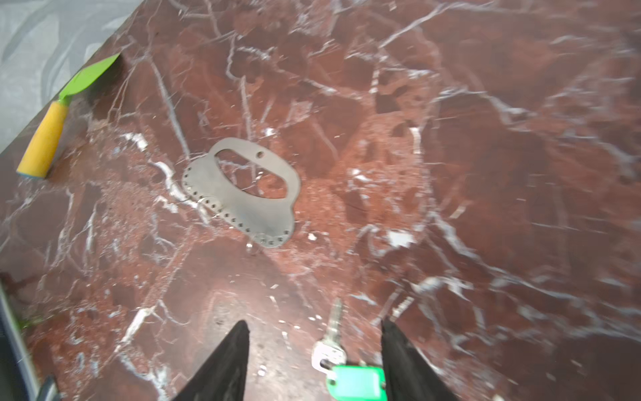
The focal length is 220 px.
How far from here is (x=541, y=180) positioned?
185 millimetres

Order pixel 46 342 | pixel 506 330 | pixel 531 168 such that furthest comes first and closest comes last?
pixel 46 342, pixel 531 168, pixel 506 330

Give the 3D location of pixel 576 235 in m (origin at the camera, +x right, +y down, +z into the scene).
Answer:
(0.200, 0.023, 0.170)

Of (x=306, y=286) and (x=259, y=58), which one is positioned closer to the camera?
(x=306, y=286)

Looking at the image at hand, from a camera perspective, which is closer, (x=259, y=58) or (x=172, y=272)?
(x=172, y=272)

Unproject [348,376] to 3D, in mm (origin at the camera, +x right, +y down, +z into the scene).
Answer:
(28, 126, 174)

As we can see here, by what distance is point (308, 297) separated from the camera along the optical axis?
20.0cm

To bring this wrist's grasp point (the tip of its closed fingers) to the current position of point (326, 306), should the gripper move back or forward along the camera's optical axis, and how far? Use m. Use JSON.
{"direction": "forward", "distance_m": 0.101}

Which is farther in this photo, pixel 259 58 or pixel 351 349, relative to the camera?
pixel 259 58

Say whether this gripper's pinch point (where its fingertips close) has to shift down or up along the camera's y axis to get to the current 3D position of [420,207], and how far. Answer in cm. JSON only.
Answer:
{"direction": "up", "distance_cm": 4.6}

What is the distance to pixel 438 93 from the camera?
0.225m

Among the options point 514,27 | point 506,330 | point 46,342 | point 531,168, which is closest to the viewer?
point 506,330

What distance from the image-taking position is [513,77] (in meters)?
0.213

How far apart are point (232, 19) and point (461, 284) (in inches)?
16.25

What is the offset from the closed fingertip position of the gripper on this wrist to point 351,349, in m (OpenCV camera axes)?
(0.033, 0.061, 0.088)

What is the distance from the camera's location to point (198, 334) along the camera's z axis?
0.213 m

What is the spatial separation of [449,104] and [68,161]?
491mm

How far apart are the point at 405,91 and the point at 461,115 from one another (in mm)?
58

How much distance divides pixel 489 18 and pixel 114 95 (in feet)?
1.618

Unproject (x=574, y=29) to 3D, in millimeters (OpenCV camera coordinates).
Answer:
(247, -152, 213)

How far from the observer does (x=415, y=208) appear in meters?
0.201

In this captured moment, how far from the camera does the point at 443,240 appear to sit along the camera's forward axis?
7.44 inches

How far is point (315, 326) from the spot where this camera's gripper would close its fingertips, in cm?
11.0

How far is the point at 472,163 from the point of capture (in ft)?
0.657

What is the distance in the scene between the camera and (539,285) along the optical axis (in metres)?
0.167

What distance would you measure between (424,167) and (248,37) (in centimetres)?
28.1

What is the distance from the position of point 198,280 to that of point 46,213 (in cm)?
26.0
